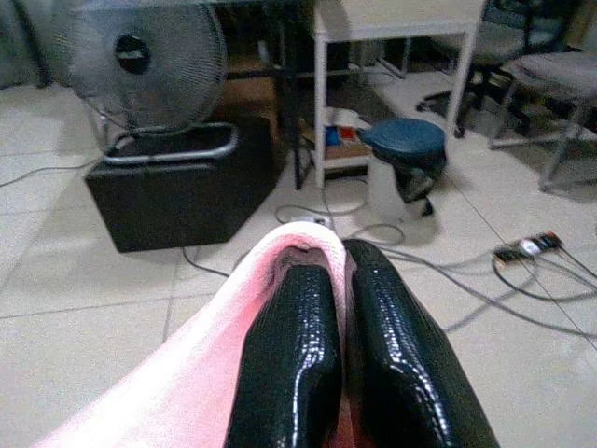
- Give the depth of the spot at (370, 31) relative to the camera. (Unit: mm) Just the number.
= 1118
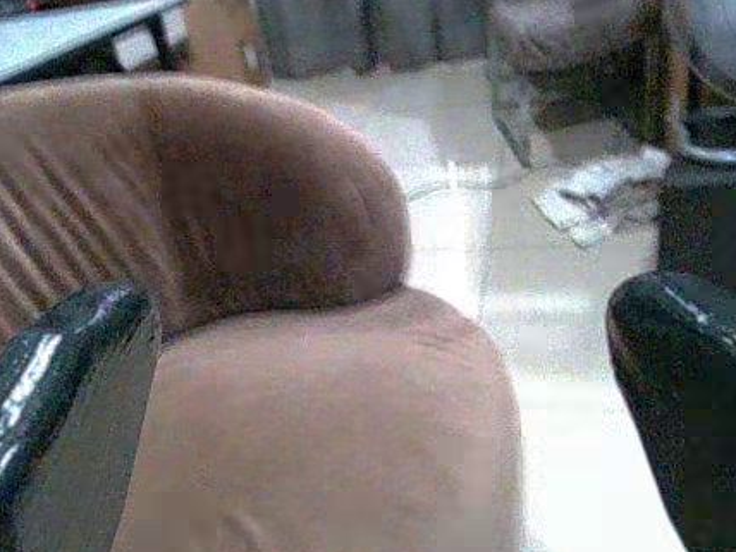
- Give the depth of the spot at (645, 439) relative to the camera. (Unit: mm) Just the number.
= 96
